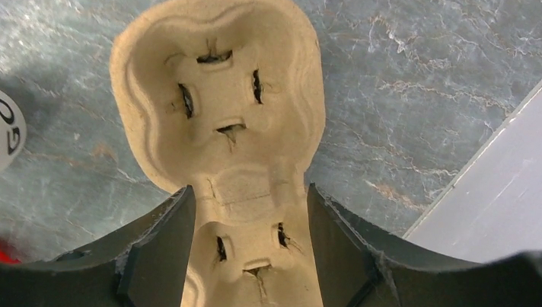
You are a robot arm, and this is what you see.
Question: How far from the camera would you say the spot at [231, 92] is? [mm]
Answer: 209 millimeters.

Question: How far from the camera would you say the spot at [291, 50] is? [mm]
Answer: 172 millimeters.

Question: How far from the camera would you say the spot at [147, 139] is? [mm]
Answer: 169 millimeters.

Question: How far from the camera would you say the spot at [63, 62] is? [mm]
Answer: 220 millimeters.

